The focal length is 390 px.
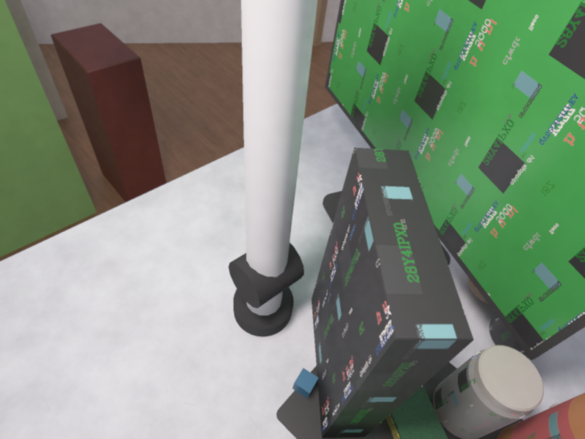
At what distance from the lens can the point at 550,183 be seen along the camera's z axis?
398 mm

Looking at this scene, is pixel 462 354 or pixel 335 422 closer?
pixel 335 422

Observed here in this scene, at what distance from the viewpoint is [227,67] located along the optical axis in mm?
2380

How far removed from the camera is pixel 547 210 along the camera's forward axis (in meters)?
0.407

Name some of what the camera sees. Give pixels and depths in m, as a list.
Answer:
- block (305,383): 0.517 m
- monitor (482,139): 0.464 m
- jar (488,392): 0.424 m
- box (381,297): 0.290 m

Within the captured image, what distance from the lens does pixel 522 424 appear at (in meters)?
0.478

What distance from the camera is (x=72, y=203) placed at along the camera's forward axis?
147.5 centimetres

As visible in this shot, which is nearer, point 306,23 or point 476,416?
point 306,23

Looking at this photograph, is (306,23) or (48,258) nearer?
(306,23)

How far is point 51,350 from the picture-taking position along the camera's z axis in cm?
53.6

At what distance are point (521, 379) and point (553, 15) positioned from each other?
371mm

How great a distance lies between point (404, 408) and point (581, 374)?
0.304 m

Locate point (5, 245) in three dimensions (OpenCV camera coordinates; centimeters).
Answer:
(-102.0, 9.2, 139.3)

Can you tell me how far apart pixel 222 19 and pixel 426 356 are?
2615 millimetres

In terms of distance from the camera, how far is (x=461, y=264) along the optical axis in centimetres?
54.9

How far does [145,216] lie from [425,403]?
535 millimetres

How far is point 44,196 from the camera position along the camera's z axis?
1.375 metres

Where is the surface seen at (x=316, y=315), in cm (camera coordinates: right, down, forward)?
(3.5, 14.0, 57.1)
